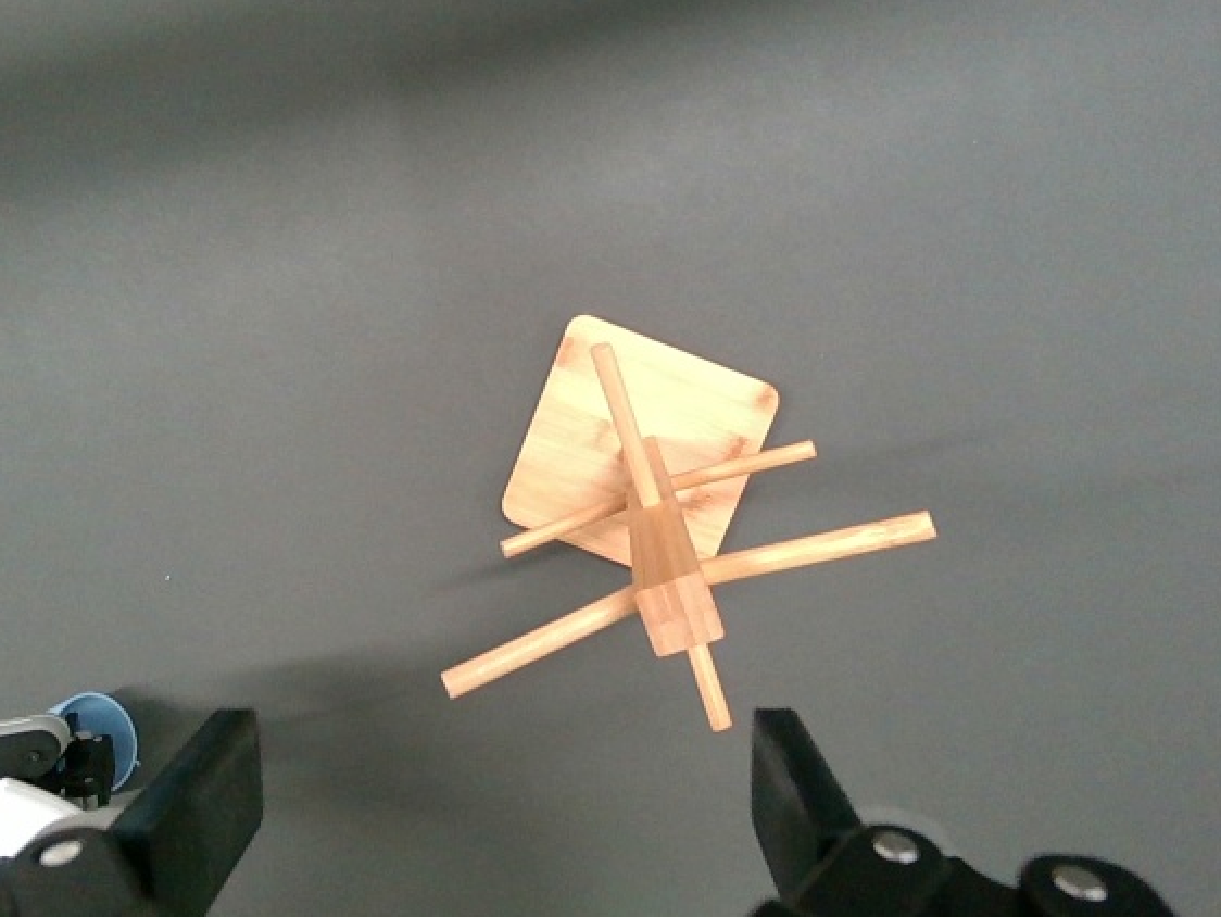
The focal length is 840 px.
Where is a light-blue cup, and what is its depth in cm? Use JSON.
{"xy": [101, 715], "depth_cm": 65.5}
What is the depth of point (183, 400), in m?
0.64
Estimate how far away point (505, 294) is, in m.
0.61
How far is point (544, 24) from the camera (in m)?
0.59
